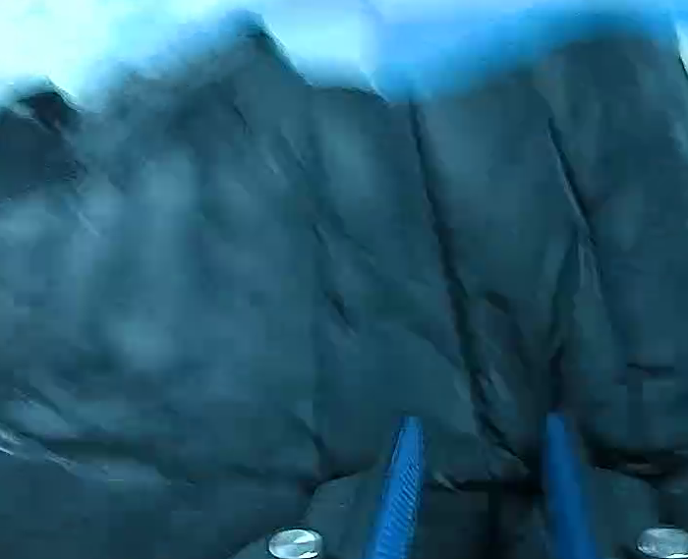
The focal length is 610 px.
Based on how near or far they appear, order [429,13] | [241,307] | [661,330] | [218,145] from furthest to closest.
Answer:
[429,13] > [218,145] > [241,307] > [661,330]

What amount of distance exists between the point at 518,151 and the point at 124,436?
143 mm

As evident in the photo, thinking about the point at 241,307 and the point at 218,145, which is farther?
the point at 218,145

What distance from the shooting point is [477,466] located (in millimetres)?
136

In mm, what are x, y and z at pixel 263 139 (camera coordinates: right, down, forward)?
(-31, -52, 224)

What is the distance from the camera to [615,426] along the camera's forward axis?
0.404ft

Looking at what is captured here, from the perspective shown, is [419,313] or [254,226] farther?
[254,226]

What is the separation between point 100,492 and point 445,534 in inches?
3.55

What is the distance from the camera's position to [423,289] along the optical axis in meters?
0.163

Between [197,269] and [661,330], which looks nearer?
[661,330]

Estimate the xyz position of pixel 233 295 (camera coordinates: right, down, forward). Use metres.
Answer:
(-0.033, 0.004, 0.176)

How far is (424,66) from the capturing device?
286mm

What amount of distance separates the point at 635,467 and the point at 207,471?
0.340 ft

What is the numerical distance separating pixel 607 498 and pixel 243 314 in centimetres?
11.6

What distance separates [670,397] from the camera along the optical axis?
0.117 meters

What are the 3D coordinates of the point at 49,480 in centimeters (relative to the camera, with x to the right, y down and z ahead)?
(-8.5, 5.4, 14.8)

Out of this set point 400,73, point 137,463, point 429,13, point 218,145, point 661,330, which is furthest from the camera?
point 429,13

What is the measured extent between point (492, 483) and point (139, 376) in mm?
99

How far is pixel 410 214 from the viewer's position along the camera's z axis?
0.180 meters

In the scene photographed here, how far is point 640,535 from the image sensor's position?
0.069m

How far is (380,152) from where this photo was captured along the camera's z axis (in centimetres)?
20.2

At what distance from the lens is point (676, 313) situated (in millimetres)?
126

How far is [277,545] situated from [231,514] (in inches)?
2.81
